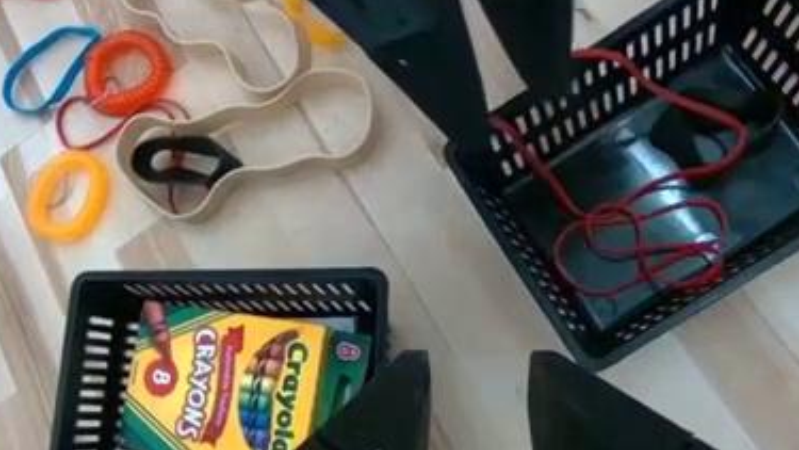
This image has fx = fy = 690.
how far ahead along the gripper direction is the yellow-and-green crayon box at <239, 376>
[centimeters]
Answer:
18.0 cm.
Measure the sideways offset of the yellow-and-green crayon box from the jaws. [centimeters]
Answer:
Left: 9.1 cm.
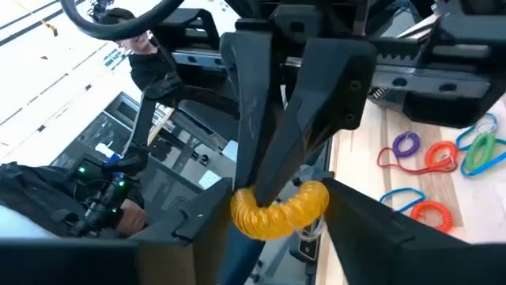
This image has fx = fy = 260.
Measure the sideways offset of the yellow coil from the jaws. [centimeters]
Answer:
Left: 0.6 cm.
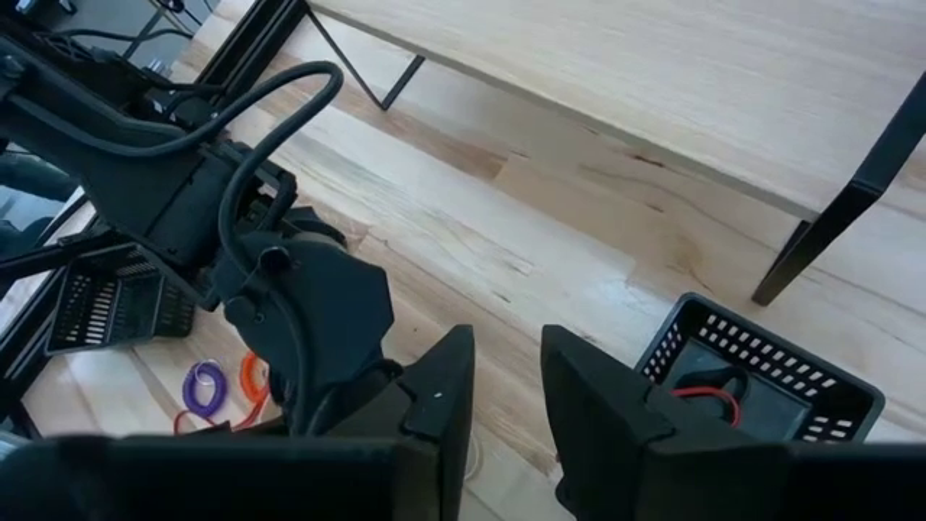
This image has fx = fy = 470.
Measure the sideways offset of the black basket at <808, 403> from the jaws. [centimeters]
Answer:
Right: 20.8 cm.
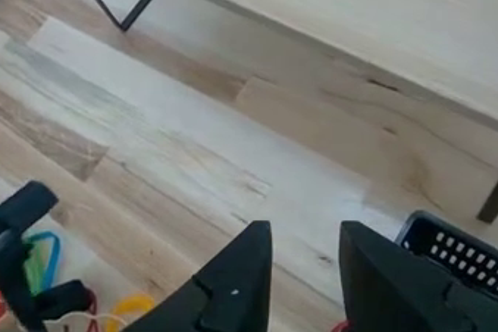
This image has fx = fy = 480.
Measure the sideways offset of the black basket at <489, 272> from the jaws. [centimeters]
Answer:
Right: 13.8 cm.
